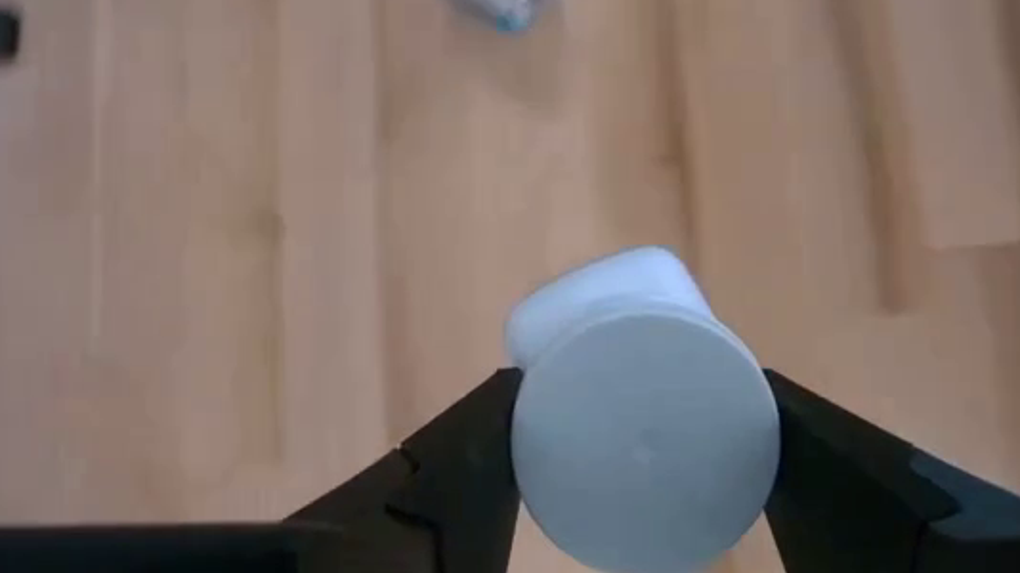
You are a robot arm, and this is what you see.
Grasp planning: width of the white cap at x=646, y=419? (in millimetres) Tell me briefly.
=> 39 mm wide.
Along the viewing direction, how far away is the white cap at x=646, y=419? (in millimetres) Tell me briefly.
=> About 89 mm.
